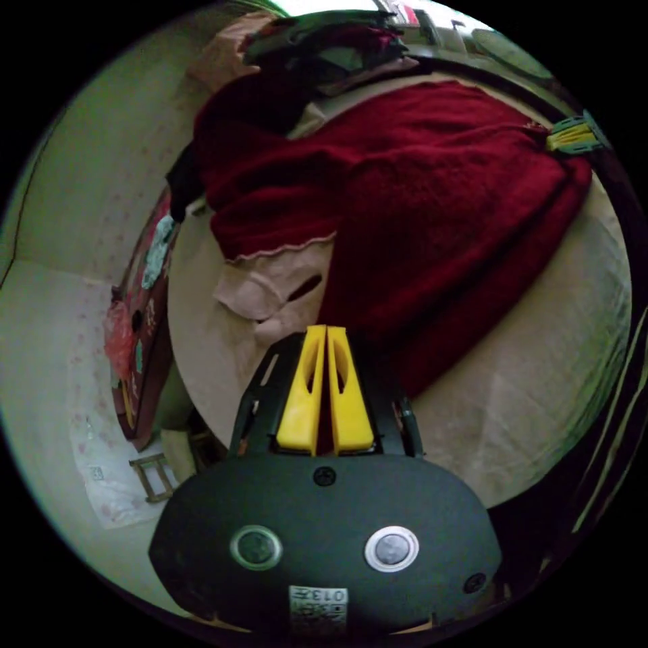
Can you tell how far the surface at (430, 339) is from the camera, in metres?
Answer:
0.123 metres
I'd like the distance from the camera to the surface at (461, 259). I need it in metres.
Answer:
0.109 metres
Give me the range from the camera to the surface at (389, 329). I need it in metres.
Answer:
0.128 metres
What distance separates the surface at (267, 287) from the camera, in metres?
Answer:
0.210 metres
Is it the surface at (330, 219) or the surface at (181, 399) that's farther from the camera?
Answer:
The surface at (181, 399)
